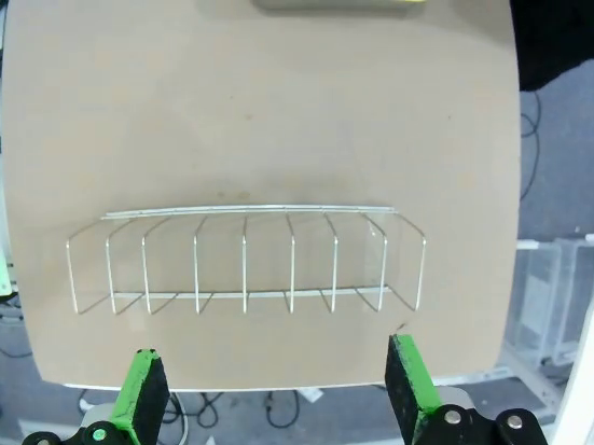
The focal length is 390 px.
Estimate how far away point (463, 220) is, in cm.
40.2
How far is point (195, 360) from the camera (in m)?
0.43
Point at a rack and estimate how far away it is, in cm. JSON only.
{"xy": [372, 293], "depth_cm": 41.7}
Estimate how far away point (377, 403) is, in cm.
151.8
